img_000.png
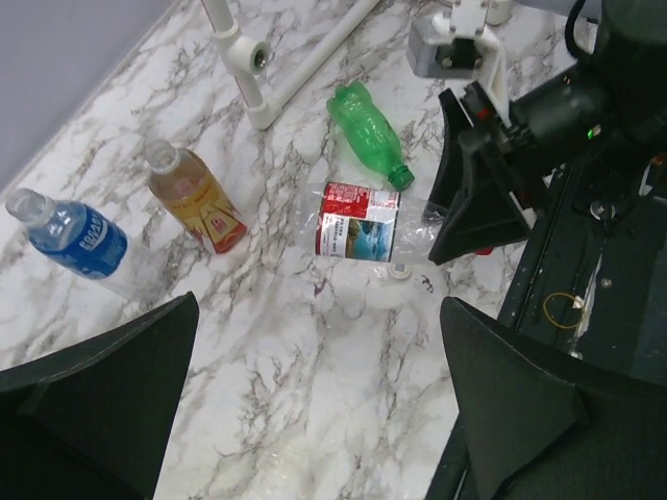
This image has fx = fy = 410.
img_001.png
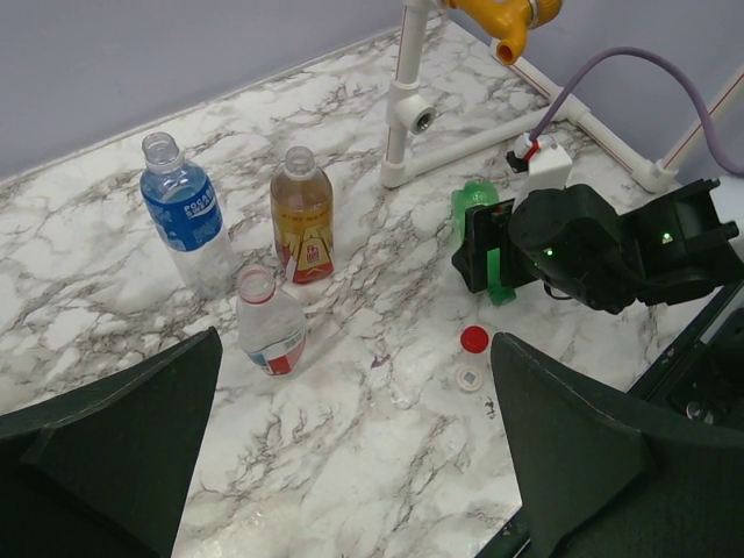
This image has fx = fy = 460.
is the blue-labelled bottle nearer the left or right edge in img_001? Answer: left
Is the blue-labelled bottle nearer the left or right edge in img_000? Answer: left
